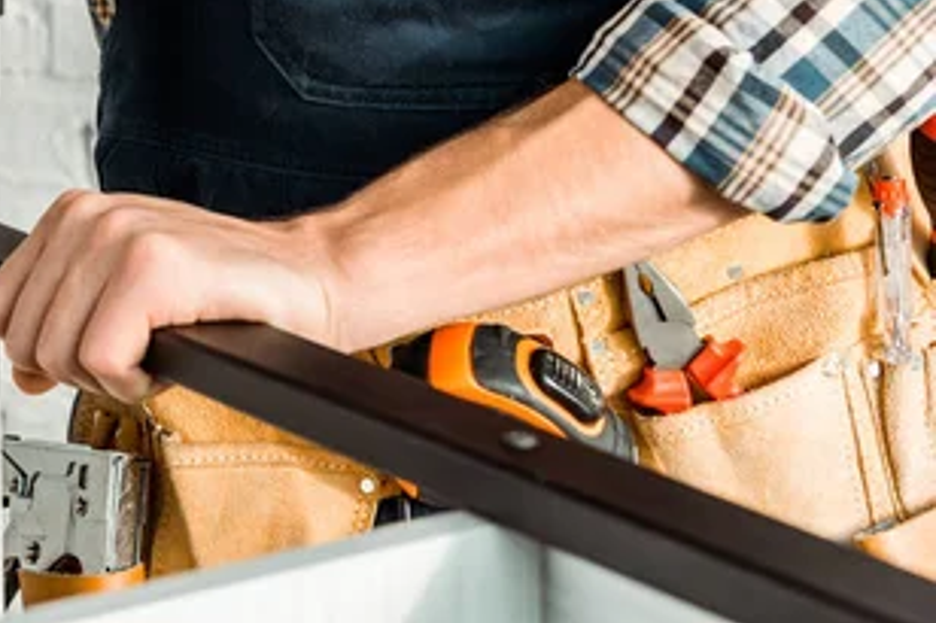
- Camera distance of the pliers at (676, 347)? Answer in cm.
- It's roughly 158.5 centimetres from the lens.
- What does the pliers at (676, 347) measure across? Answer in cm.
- Looks like 5.6 centimetres.
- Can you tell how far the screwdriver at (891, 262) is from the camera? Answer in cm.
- It's 161.0 centimetres away.
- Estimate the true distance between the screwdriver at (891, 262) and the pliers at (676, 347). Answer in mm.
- About 112 millimetres.
